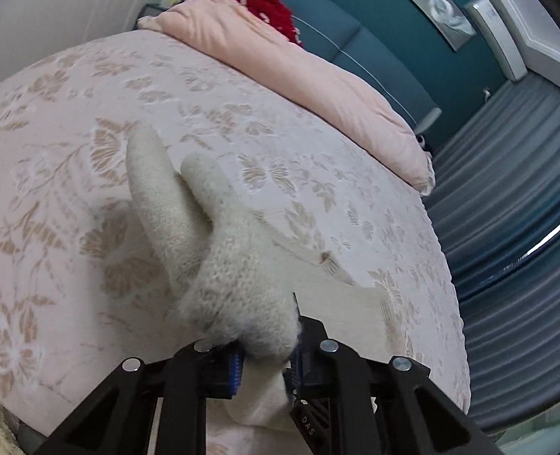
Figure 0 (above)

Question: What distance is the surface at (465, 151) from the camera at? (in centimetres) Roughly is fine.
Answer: 167 cm.

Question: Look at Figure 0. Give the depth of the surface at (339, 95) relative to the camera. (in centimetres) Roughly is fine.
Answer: 94 cm.

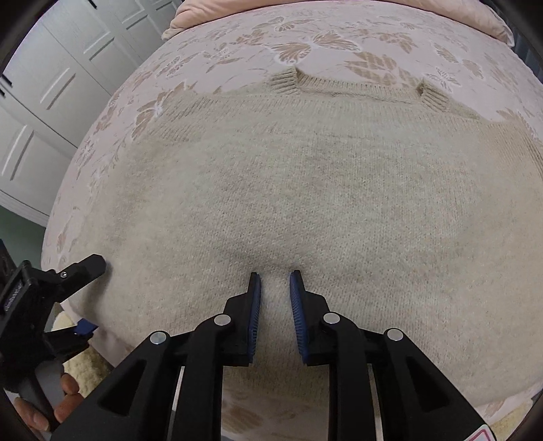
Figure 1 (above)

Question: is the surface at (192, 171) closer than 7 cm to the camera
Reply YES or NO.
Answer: NO.

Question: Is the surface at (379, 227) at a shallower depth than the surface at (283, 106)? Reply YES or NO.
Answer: YES.

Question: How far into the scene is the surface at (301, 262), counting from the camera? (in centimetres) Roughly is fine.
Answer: 11 cm.

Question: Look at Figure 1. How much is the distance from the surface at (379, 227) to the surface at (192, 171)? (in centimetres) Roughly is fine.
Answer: 13 cm.

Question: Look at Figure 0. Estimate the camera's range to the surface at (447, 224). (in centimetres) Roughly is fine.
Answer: 160 cm.

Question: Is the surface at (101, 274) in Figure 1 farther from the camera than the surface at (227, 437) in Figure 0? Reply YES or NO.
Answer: NO.

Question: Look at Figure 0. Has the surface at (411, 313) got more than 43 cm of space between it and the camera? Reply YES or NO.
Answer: YES.

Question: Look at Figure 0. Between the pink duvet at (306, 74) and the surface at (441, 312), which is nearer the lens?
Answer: The surface at (441, 312).

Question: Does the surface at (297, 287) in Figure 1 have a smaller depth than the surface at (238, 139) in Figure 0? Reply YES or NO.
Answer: YES.

